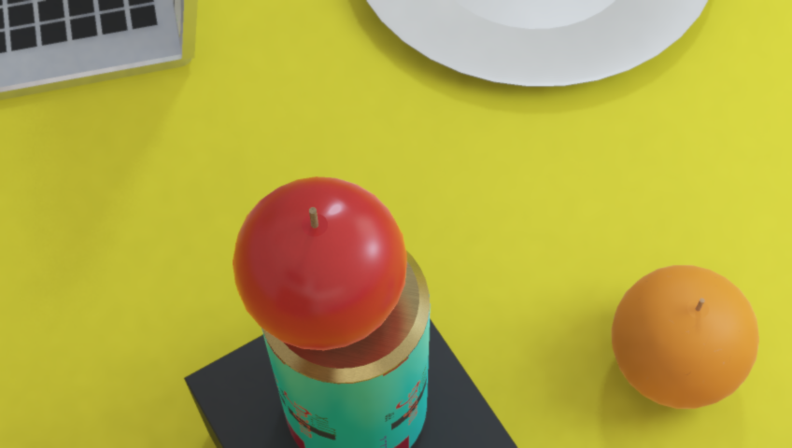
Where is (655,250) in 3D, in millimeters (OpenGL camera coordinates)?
(150, -15, -704)

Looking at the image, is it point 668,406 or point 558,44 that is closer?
point 668,406

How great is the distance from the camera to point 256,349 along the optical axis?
0.587 m

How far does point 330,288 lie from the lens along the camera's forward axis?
411mm

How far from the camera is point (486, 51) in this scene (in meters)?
0.759

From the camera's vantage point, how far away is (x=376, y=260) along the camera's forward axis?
0.418 meters

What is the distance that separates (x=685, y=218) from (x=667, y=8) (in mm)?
146

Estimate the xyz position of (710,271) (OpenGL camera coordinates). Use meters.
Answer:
(0.163, -0.025, -0.633)

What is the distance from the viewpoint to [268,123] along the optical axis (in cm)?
74.9

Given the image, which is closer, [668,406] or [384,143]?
[668,406]

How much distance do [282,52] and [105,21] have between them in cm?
11.4

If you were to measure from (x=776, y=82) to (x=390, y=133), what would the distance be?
243 millimetres

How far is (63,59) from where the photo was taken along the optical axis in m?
0.759

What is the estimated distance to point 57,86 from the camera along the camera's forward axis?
75.8cm

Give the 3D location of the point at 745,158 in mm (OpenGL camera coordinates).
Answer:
(211, 40, -734)

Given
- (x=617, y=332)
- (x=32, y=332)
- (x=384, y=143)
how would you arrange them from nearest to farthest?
(x=617, y=332), (x=32, y=332), (x=384, y=143)

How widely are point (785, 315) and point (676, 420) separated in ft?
0.302

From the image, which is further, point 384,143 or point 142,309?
point 384,143

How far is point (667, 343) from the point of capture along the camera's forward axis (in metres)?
0.608

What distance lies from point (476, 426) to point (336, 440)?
0.272 feet

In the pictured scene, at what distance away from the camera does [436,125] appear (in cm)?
74.7

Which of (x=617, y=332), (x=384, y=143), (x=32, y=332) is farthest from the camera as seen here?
(x=384, y=143)

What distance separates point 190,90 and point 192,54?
22 millimetres
